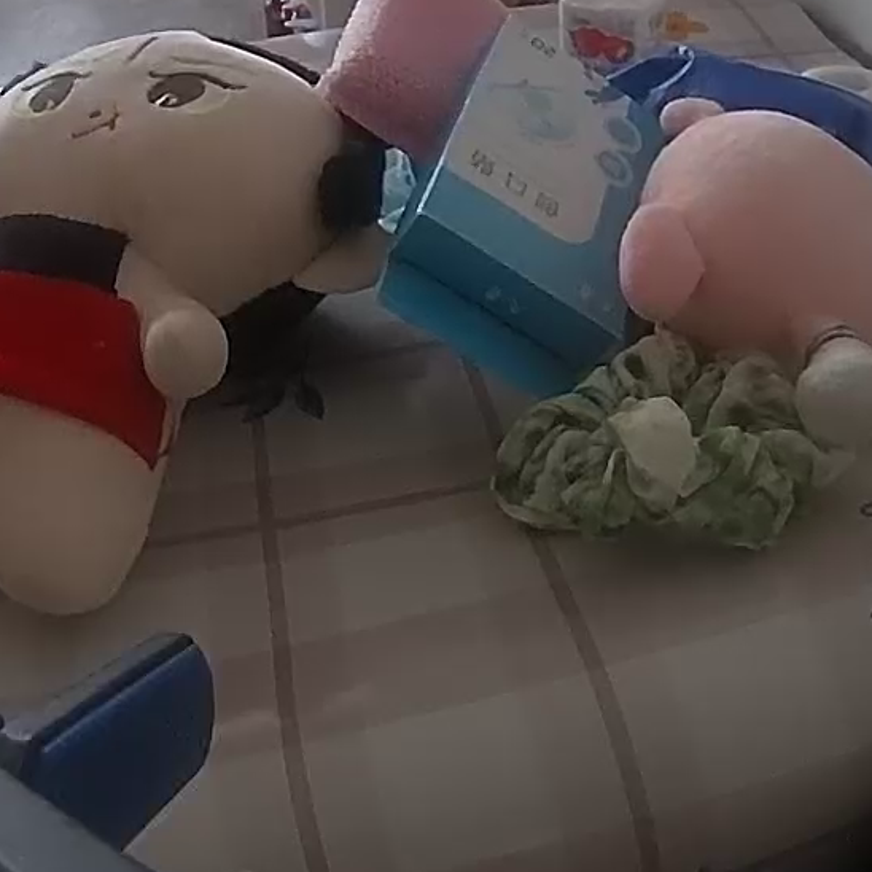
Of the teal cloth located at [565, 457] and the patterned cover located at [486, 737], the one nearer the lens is the patterned cover.
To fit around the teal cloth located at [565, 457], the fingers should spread 0.086 meters.
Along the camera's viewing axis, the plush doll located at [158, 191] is 0.316 meters out.
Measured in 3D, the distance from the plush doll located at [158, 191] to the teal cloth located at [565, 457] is 0.136 meters.
